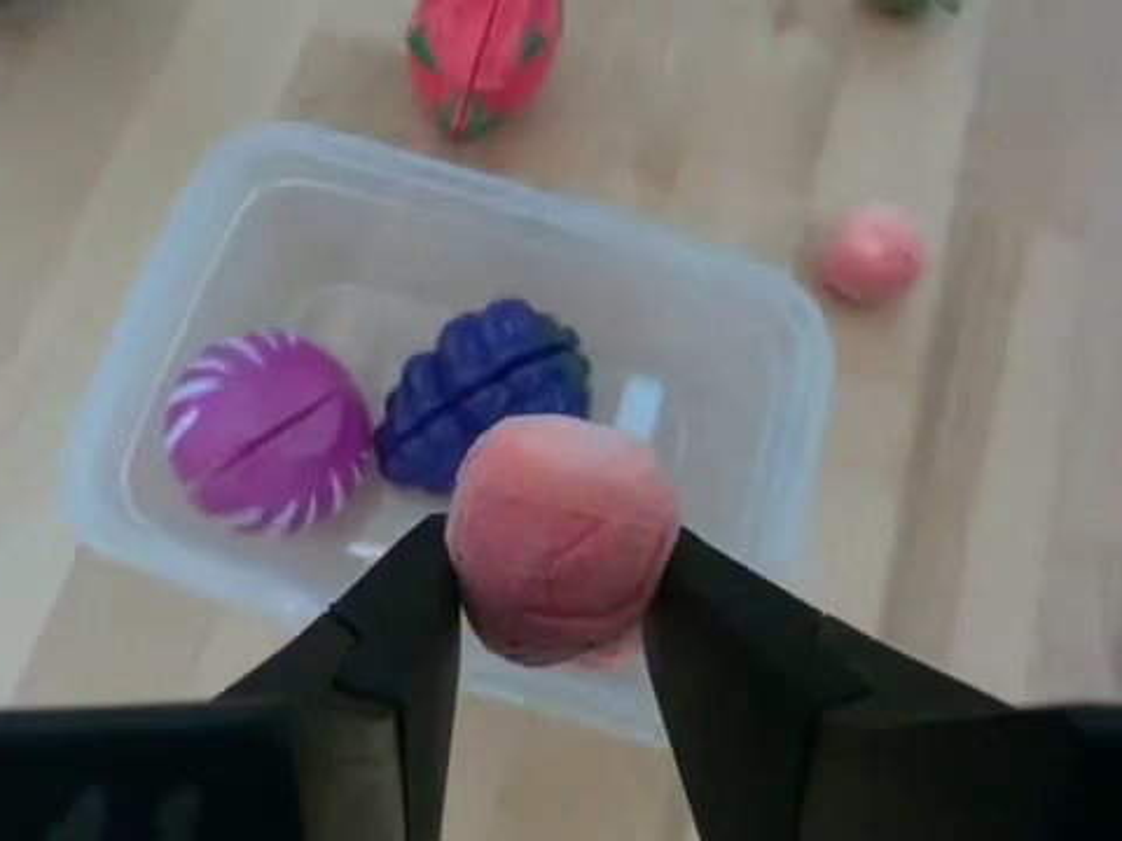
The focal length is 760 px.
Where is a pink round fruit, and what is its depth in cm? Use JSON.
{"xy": [265, 409], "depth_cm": 18.7}
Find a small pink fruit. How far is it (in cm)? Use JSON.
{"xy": [873, 255], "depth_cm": 22.9}
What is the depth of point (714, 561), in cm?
8.8
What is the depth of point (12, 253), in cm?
24.7
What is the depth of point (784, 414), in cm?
19.1
